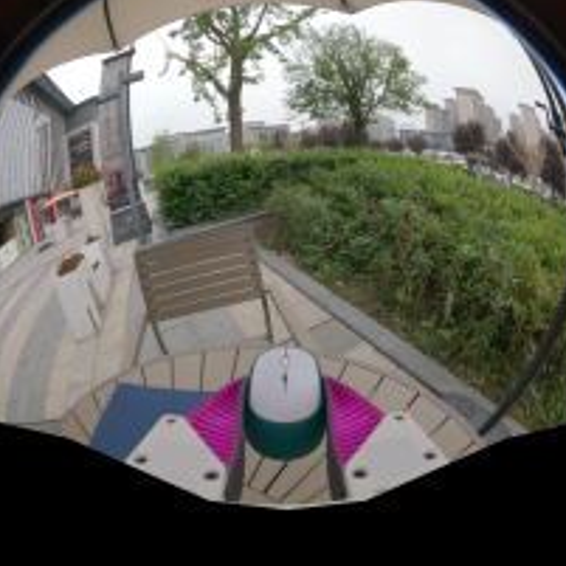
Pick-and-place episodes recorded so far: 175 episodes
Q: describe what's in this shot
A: A gripper with magenta ribbed fingers is around a computer mouse over a slatted outdoor table, with a chair, a hedge, trees and buildings beyond.
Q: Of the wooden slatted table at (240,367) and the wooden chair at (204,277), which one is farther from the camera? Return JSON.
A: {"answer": "wooden chair"}
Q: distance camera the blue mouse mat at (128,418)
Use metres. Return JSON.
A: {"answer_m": 0.31}
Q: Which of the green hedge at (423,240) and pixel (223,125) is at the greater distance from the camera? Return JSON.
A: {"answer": "pixel (223,125)"}
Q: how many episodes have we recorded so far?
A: 175 episodes
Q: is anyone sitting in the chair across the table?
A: No, it's empty.
